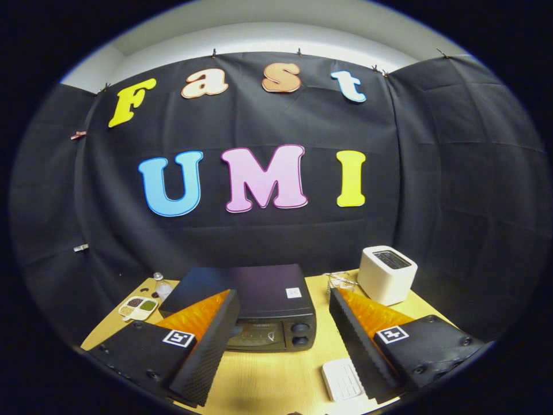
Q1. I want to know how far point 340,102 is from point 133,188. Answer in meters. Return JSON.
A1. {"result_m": 1.256}

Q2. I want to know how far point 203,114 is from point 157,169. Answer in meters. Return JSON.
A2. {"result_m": 0.390}

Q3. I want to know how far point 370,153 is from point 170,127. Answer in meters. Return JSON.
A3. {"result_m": 1.095}

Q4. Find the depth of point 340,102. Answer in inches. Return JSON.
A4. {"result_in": 35.2}

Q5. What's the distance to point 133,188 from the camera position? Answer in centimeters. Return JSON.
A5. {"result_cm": 77.6}

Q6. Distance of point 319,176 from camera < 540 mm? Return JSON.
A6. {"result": false}

